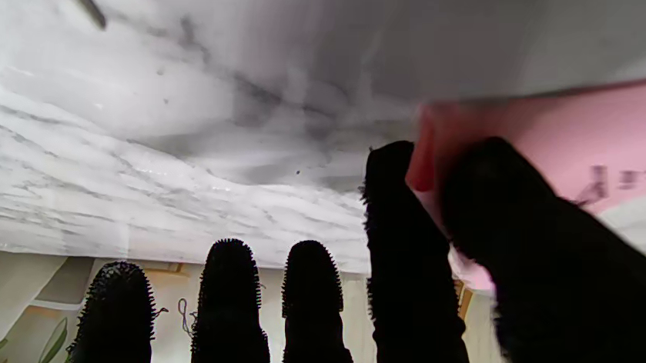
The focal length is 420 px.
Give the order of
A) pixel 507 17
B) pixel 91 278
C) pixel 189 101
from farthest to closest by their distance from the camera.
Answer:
pixel 91 278, pixel 189 101, pixel 507 17

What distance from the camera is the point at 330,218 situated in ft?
0.717

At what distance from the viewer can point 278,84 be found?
0.308ft

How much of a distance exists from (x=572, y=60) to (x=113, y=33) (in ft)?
0.281

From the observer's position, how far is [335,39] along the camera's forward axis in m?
0.076

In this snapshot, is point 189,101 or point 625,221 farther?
point 625,221

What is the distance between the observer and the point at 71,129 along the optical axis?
131 millimetres

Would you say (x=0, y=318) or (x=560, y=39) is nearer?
(x=560, y=39)

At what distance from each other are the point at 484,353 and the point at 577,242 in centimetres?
50.5

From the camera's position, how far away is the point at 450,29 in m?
0.071

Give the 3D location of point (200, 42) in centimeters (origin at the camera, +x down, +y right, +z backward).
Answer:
(-2.7, -2.3, -8.1)

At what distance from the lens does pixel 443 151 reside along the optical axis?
9.2cm

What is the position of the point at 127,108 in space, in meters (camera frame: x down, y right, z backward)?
(-0.020, -0.052, -0.112)

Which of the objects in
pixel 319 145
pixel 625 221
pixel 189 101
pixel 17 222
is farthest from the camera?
pixel 17 222

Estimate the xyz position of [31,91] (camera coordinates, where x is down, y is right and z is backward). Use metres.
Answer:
(-0.023, -0.074, -0.107)

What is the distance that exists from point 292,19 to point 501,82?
43 millimetres

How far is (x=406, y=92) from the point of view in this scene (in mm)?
92

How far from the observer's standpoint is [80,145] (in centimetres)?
14.4

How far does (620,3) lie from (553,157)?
5.5cm

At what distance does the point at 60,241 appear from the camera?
0.410m

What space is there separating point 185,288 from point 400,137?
1.534 feet

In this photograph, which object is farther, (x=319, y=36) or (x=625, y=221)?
(x=625, y=221)

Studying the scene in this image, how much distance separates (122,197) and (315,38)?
172mm
